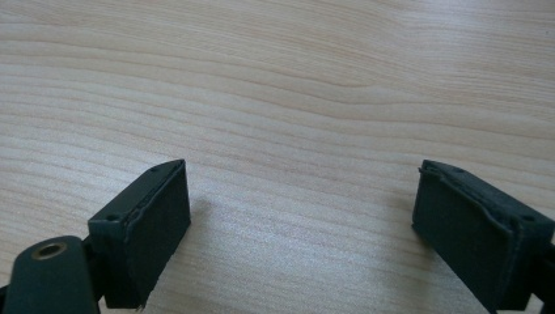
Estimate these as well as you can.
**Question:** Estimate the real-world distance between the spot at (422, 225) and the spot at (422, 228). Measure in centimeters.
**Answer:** It comes to 0.2 centimeters.

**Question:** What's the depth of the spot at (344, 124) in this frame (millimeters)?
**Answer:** 120 millimeters or so.

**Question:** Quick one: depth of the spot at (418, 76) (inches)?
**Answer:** About 5.2 inches.

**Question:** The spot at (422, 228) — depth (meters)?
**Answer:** Looks like 0.095 meters.

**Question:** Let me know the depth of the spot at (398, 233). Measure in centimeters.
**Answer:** Maybe 9.9 centimeters.

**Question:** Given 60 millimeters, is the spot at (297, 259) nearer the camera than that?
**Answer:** no

